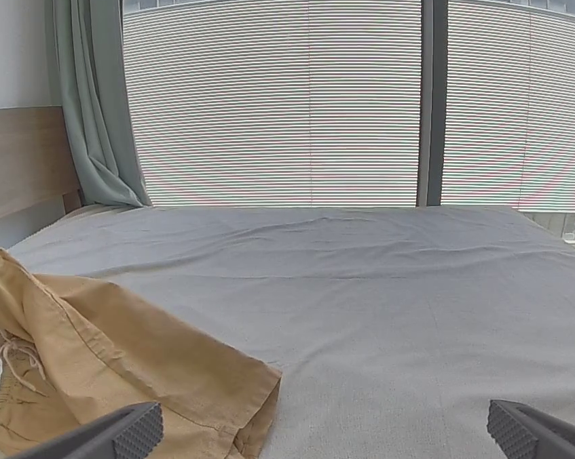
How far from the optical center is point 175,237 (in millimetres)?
1119

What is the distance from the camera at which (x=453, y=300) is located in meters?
0.667

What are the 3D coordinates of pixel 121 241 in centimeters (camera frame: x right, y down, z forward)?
(-54.6, 3.7, 111.1)

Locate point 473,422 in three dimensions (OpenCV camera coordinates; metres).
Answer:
(0.225, 0.240, 0.364)

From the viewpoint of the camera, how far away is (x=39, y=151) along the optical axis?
130.0 cm

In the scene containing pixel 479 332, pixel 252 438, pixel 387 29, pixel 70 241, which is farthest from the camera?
pixel 387 29

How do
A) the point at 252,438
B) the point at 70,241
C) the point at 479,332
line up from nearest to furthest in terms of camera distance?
1. the point at 252,438
2. the point at 479,332
3. the point at 70,241

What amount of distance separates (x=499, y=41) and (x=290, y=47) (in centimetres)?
89.0

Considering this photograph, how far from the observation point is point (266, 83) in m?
1.442

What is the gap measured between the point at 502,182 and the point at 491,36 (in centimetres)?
62.9

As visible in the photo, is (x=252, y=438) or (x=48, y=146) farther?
(x=48, y=146)

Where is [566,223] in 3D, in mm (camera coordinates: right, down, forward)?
(1313, -29, 1358)

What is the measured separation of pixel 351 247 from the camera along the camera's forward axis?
0.981 m

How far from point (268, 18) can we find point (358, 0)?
1.280 feet

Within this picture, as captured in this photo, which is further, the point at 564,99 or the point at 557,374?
the point at 564,99

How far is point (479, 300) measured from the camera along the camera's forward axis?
65.5 centimetres

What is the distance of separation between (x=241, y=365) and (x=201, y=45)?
140.9 cm

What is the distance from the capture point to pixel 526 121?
4.159 ft

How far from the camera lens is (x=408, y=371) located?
476 mm

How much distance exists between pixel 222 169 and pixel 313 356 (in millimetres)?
1174

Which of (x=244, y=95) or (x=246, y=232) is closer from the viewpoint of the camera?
(x=246, y=232)

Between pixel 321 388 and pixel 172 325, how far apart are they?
0.718ft

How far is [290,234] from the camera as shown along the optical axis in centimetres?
111.7
